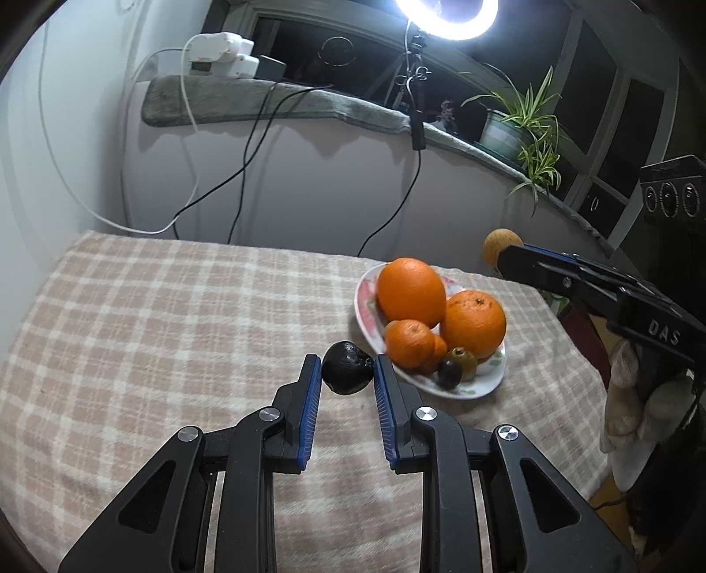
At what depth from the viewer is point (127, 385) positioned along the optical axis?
5.79 inches

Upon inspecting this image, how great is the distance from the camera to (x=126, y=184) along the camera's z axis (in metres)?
0.334

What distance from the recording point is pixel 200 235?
45.1cm

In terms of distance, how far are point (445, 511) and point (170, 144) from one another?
505 mm

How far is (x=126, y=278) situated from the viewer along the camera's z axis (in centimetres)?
21.6

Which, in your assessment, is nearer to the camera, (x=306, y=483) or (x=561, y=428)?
(x=306, y=483)

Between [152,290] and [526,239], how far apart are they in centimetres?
81.1

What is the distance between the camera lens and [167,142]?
1.035 ft

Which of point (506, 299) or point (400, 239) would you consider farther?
point (400, 239)

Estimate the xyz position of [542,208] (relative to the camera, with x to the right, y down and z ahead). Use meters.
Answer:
(0.510, -0.221, 0.554)

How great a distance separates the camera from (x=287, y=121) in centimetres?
35.1

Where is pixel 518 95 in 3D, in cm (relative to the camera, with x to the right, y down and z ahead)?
(43.0, -49.8, 44.5)

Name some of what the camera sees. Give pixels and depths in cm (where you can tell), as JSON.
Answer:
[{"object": "flowered white plate", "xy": [369, 323], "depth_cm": 24.3}, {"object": "black avocado", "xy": [347, 369], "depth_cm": 12.0}, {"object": "dark small fruit", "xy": [450, 373], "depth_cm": 20.6}, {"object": "beige checked cloth", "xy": [175, 317], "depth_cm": 20.9}, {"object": "ring light stand", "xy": [414, 88]}, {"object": "potted plant", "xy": [526, 118], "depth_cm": 43.2}]

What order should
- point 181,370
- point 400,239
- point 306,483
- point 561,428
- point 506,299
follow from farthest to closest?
1. point 400,239
2. point 506,299
3. point 561,428
4. point 181,370
5. point 306,483

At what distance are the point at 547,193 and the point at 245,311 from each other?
0.520 m

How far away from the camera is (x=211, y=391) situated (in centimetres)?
17.6

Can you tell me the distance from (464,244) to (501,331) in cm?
40.7

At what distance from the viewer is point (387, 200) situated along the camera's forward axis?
48.6 centimetres
